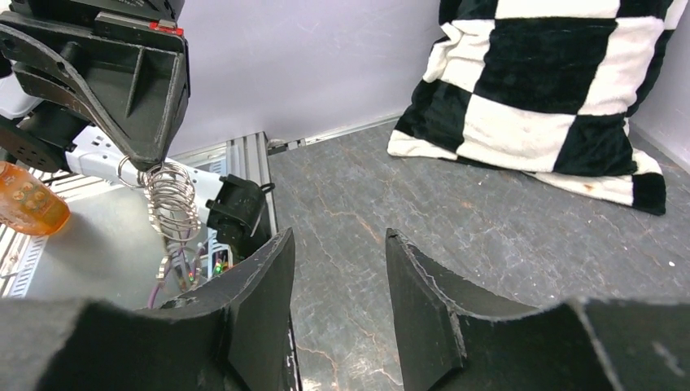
For point (269,113) versus point (421,311), the deeper object is point (269,113).
A string stretched from point (100,72) to point (655,262) would measure 69 cm.
Point (589,66) sits 50 cm from the camera.
Point (517,30) sits 52 cm from the camera.
Relative to the camera, point (144,252) is deeper than point (655,262) by 14 cm.
